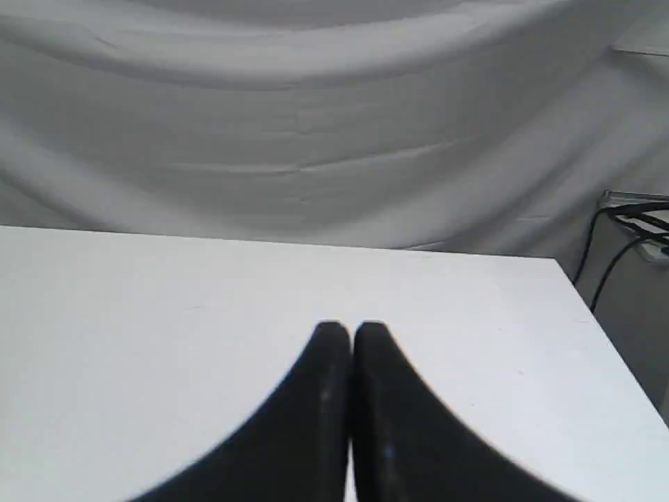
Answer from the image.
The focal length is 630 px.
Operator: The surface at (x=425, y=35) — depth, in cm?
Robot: 106.6
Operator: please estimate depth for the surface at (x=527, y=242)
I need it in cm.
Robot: 129.9
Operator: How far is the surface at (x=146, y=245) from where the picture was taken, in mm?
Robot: 687
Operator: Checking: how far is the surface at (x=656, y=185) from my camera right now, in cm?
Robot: 125.1
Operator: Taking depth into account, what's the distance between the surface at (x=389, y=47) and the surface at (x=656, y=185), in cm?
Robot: 61.5
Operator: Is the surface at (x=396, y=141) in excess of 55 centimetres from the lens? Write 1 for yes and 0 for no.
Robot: 1
